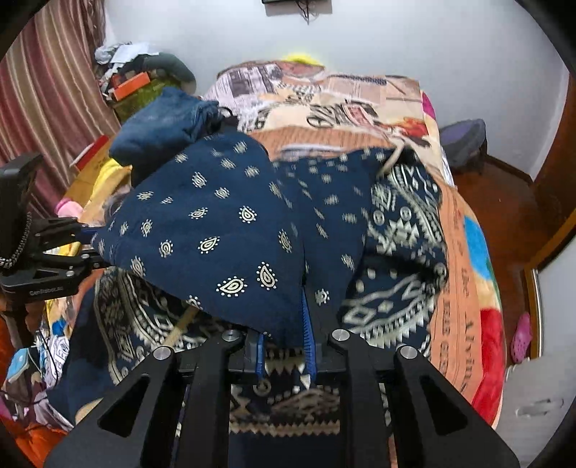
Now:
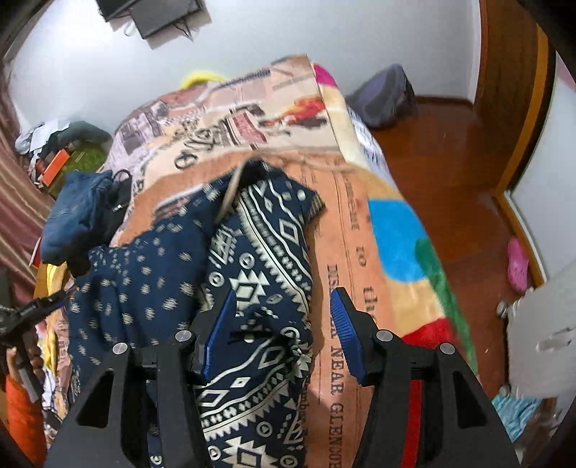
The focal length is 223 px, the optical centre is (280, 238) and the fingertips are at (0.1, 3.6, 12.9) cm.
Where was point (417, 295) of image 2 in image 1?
[488, 289]
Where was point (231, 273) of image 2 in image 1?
[392, 218]
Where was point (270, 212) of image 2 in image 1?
[416, 189]
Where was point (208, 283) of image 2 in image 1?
[372, 218]
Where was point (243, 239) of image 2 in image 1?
[401, 198]
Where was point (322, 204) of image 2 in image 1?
[442, 202]
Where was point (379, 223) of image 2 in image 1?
[469, 233]
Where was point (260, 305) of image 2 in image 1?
[417, 246]
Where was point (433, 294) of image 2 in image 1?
[495, 294]
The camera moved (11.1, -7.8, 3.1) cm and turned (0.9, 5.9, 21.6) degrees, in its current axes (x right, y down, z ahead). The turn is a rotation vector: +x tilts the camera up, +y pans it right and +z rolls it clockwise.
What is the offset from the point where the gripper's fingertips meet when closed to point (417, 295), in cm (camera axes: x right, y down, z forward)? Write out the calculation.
Match in image 1: (488, 289)
Lens distortion: too large to triangulate
Depth by eye ≈ 16.3 cm
Right of the camera ≈ 11.9 cm
Down from the camera ≈ 5.0 cm
From the fingertips = (right, down, depth) − fingertips = (11.9, 5.0, 16.3) − (0.1, 3.6, 12.9) = (11.8, 1.4, 3.4) cm
Would closing now pinch that exact spot? no
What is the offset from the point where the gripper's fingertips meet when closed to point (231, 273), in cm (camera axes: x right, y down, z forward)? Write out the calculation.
Match in image 1: (392, 218)
Lens distortion: too large to triangulate
Depth by eye ≈ 17.2 cm
Right of the camera ≈ -3.9 cm
Down from the camera ≈ 2.8 cm
From the fingertips = (right, down, depth) − fingertips = (-3.9, 2.8, 17.2) − (0.1, 3.6, 12.9) = (-4.0, -0.8, 4.3) cm
Would closing now pinch that exact spot? no
